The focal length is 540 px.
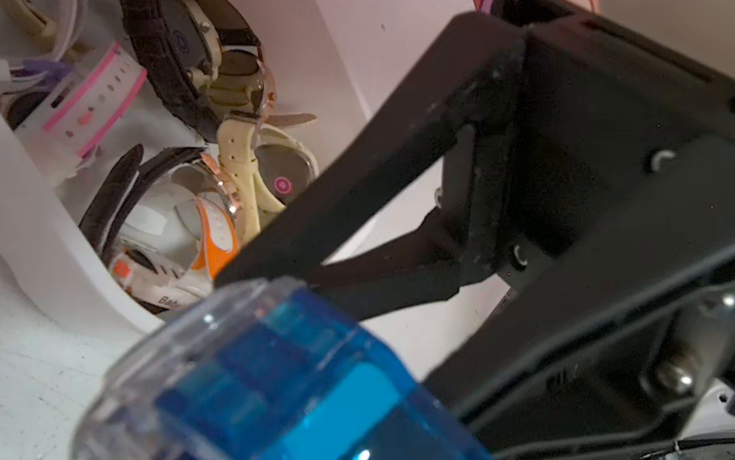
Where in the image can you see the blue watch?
[312, 448]

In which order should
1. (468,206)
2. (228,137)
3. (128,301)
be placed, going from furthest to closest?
(228,137) → (128,301) → (468,206)

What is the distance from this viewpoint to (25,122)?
216mm

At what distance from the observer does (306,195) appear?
0.375 ft

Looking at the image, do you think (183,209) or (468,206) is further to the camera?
(183,209)

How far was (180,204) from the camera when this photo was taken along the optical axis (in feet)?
0.910

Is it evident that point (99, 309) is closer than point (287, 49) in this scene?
Yes

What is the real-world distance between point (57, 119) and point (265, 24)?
0.439 ft

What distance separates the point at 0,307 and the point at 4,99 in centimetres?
6.6

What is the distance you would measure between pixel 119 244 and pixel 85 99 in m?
0.056

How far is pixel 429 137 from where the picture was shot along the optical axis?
0.117 metres

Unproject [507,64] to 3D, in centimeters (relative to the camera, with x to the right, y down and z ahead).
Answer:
(3.3, -3.6, 12.2)

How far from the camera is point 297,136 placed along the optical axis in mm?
325

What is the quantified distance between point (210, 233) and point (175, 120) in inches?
2.71

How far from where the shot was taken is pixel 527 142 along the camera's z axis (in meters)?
0.133

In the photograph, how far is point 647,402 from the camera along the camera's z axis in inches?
4.39

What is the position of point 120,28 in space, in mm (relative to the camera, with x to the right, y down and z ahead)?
(-104, -82, 272)

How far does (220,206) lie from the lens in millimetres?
254
